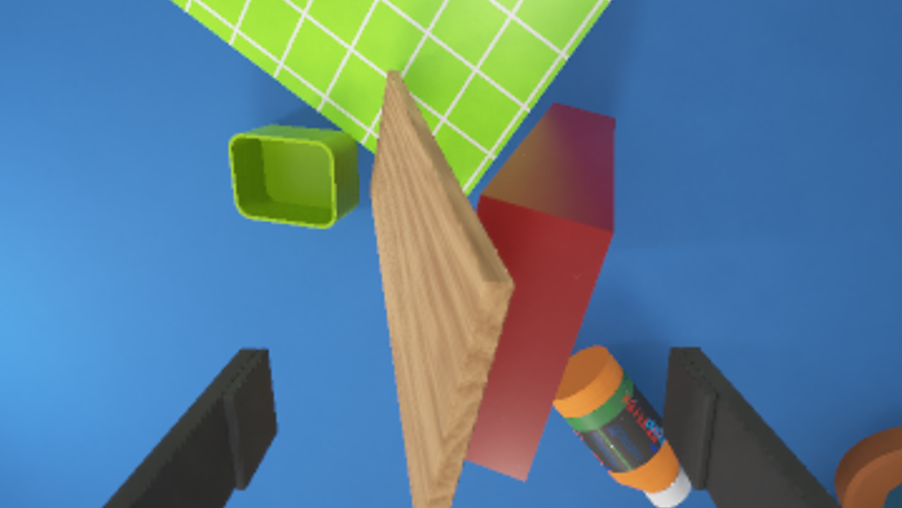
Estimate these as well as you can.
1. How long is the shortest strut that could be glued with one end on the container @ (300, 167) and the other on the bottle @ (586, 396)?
7 inches.
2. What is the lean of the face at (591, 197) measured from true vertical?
0 degrees.
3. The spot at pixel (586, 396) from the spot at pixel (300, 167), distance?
9 inches.
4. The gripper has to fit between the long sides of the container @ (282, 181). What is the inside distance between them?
2 inches.
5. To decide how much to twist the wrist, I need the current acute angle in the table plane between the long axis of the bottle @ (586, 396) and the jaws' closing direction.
50 degrees.
